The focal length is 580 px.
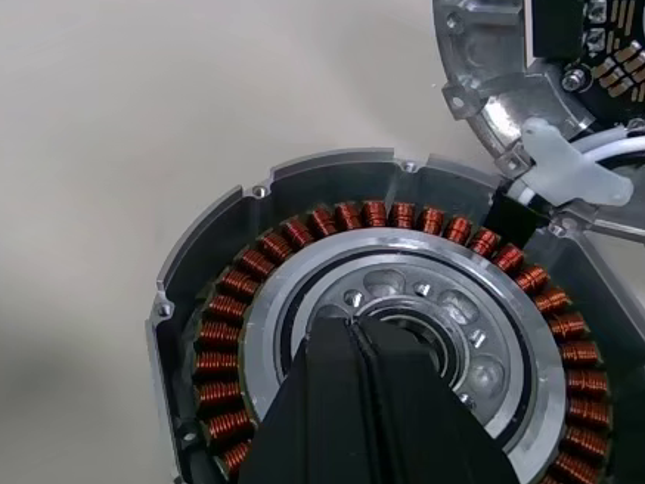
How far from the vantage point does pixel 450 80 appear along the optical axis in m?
0.12

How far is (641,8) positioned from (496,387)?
0.218ft

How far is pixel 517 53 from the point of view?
0.361 ft

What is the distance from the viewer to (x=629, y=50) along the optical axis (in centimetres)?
10.1

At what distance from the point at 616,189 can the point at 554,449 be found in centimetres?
4.9

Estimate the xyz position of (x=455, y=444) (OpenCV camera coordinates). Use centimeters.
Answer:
(1.5, 2.3, 6.4)

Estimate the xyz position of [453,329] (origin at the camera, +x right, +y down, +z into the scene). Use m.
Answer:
(0.025, 0.017, 0.110)

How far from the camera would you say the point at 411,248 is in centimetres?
11.9

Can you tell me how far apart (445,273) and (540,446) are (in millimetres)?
36

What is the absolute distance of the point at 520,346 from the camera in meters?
0.11

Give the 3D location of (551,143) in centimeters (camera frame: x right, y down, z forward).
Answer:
(4.3, -1.8, 11.4)

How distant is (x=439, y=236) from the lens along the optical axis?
0.12 meters

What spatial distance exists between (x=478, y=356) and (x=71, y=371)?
8.9 cm

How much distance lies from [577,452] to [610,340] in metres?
0.02

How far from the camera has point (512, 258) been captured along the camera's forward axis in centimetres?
12.4

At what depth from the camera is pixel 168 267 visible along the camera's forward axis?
0.11 meters

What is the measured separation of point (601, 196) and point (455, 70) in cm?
3.7

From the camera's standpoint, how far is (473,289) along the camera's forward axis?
0.12m
